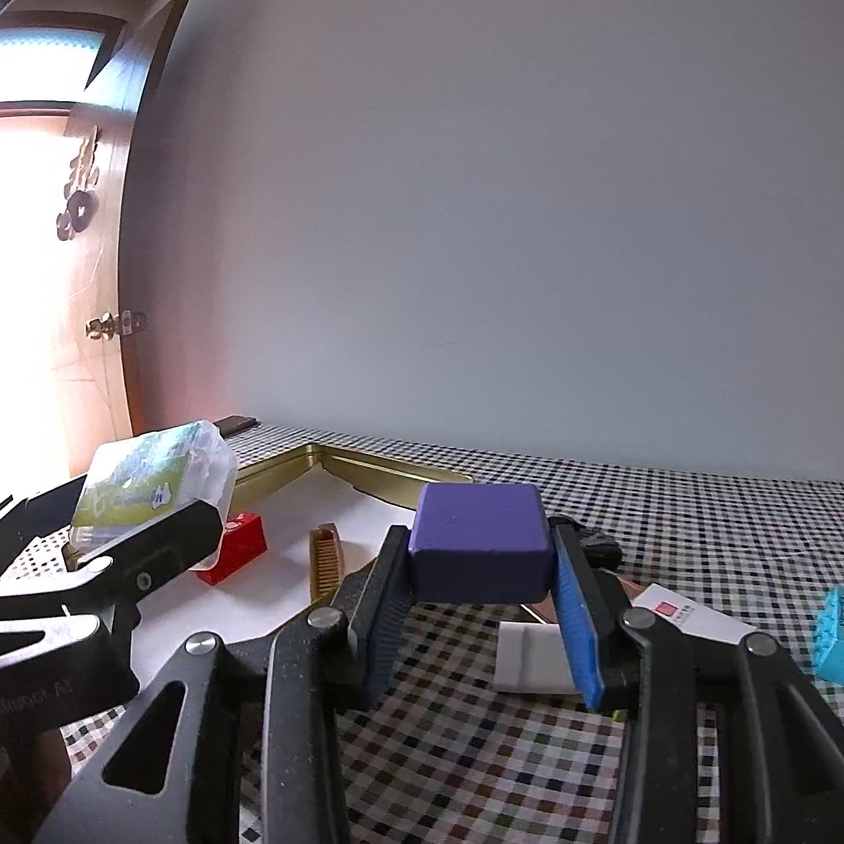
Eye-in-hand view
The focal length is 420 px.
Operator: Would the claim 'the purple block at (481, 545) sits to the left of the brown comb from the camera's view' be accurate?
Robot: No.
Operator: Would pulling the brown comb toward the purple block at (481, 545) mean dragging it to the right in the image?
Robot: Yes.
Operator: If an editor dragged the two together until they overlapped, respecting occlusion by depth, which of the purple block at (481, 545) or the brown comb would stay fully visible?
Robot: The purple block.
